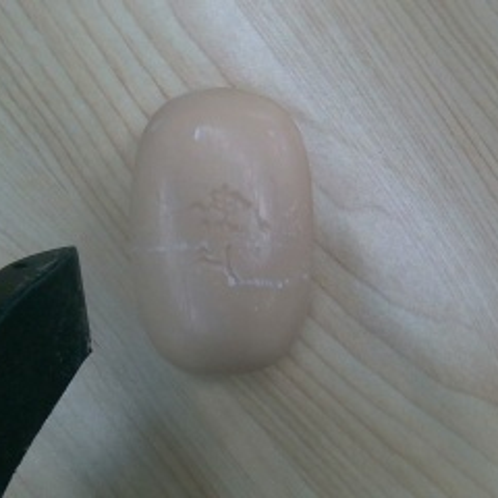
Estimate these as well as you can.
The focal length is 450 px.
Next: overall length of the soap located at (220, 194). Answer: Roughly 8.8 cm.
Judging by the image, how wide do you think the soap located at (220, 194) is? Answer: Roughly 5.5 cm.
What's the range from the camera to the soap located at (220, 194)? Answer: Roughly 13.3 cm.
